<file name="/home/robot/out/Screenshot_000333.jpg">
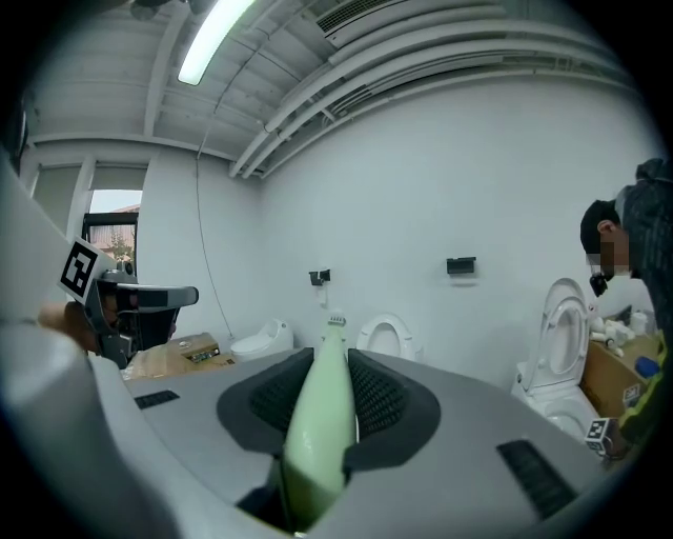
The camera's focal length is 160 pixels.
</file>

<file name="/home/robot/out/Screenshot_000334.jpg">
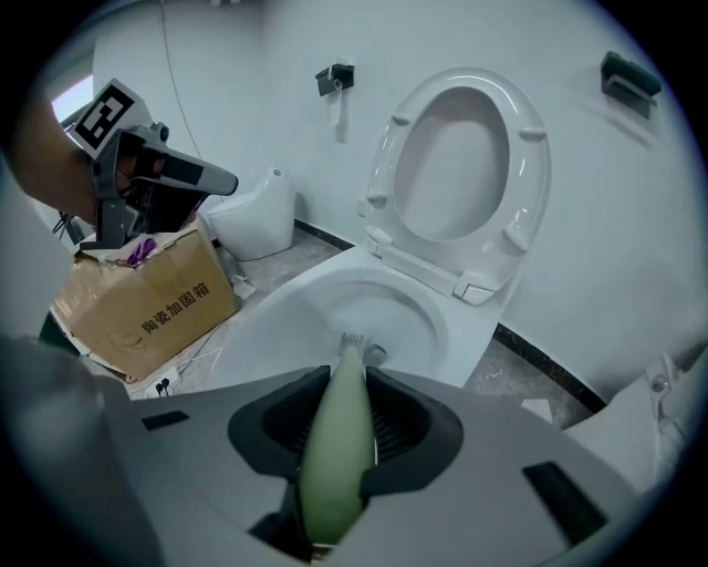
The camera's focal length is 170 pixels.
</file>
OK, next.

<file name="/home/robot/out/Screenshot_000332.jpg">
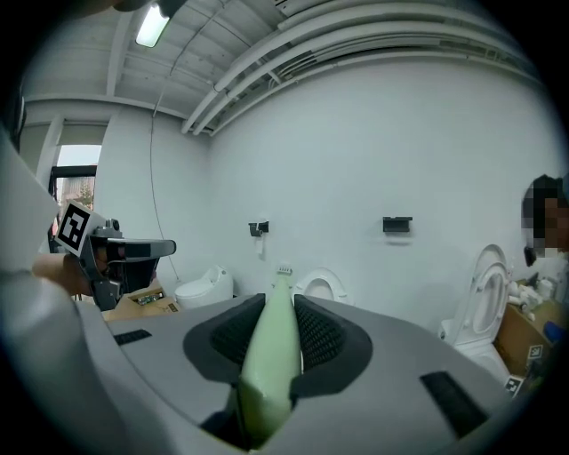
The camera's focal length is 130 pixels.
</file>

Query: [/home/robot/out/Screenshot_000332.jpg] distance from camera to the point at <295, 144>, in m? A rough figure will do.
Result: ~1.1 m
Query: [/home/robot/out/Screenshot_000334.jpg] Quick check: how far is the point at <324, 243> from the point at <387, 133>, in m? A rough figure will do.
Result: ~1.1 m
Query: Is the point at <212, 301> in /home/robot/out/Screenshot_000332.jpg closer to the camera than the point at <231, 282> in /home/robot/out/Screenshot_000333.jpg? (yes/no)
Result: yes
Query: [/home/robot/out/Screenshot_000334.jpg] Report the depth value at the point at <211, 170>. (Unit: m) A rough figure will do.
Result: ~0.1 m
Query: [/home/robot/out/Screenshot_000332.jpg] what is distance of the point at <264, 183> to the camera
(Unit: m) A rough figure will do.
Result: ~1.3 m
